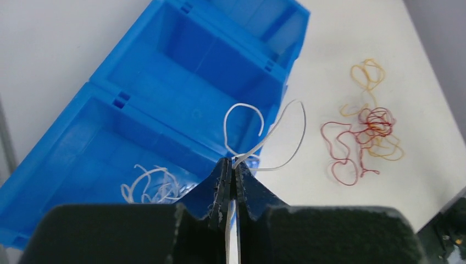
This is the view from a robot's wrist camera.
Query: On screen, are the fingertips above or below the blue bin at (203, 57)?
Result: In the shot, the fingertips are below the blue bin at (203, 57).
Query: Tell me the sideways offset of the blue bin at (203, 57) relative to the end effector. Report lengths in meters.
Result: Best guess: 0.051 m to the left.
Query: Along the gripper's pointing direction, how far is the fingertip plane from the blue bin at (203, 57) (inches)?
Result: 9.4 in along the approach axis.
